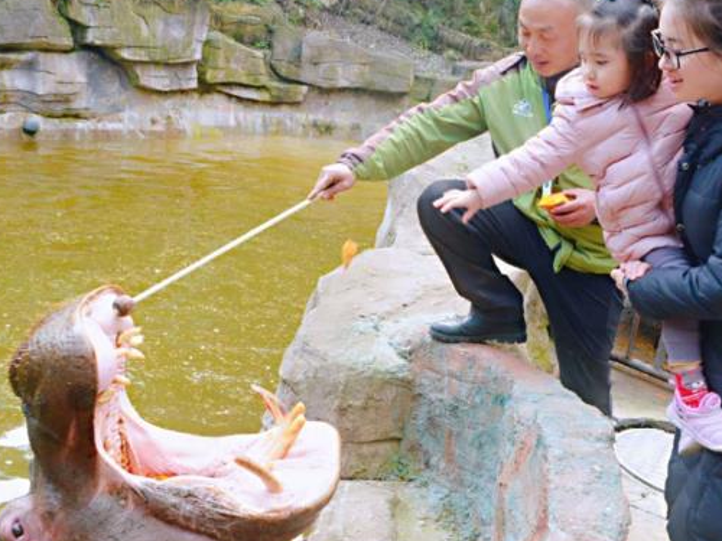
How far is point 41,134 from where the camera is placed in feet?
36.9

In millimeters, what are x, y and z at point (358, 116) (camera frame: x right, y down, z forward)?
(-27, -2410, 14941)

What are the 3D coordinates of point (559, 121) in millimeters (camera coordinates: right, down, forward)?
(496, -371, 2356)

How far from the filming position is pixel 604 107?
2.29 metres

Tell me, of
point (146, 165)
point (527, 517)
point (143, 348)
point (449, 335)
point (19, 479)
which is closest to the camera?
point (527, 517)

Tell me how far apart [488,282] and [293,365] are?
67 cm

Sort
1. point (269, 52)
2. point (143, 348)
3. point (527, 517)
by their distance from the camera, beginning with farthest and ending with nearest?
point (269, 52) → point (143, 348) → point (527, 517)

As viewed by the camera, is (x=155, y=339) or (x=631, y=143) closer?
(x=631, y=143)

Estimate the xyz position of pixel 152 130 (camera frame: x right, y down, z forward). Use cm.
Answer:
(-270, -181, 1258)

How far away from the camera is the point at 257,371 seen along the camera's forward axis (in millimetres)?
4742

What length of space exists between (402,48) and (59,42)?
7.45 m

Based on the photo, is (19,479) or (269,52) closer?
(19,479)

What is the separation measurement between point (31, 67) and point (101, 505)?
10652 millimetres

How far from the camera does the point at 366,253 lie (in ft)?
13.1

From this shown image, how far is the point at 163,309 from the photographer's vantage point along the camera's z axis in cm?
547

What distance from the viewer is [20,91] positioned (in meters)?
11.3

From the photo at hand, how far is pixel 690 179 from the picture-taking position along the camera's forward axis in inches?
77.7

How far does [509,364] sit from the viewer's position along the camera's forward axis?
2.65 m

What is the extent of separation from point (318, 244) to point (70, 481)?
545 cm

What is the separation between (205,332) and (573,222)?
3012mm

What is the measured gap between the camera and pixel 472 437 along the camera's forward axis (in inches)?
106

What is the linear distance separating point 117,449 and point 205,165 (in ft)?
28.6
